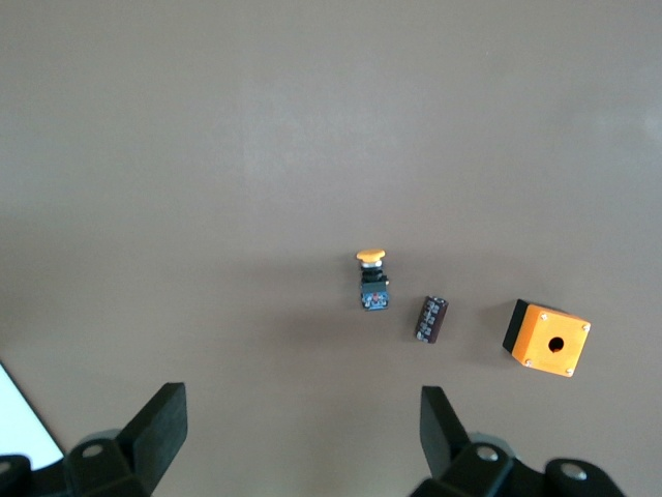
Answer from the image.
Input: distance the spot at [82, 278] and the orange box @ [547, 339]
Output: 643 mm
Input: Depth estimate for the orange box @ [547, 339], please.
Output: 520 mm
Input: Need depth of the spot at [66, 279] from the camera.
Output: 564 mm
Input: Depth to the spot at [82, 278], please.
Output: 564 mm
Input: In this photo, does the spot at [431, 357] lie less than 1000 mm from the point the shot was taken from?
Output: Yes
